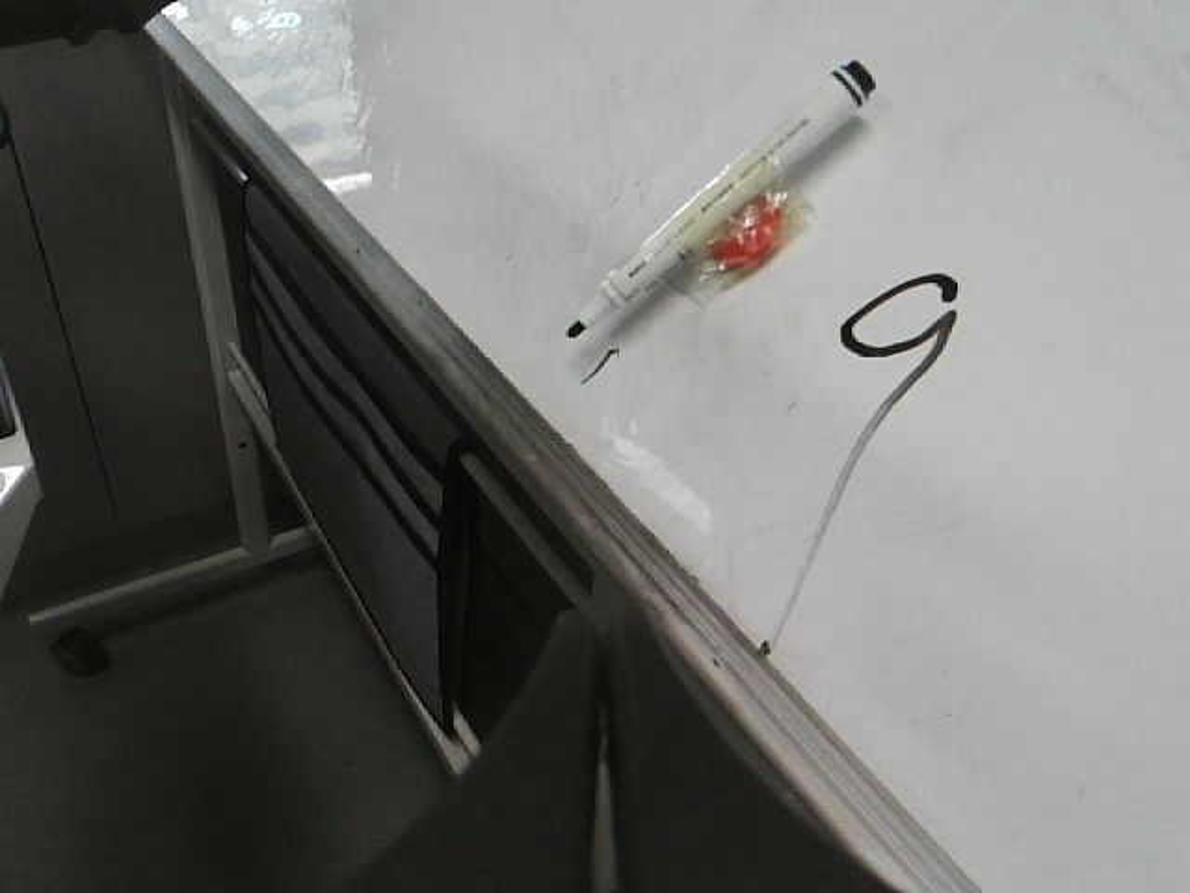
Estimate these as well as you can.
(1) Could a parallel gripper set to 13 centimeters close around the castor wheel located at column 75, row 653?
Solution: yes
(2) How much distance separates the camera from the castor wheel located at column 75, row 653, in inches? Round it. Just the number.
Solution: 47
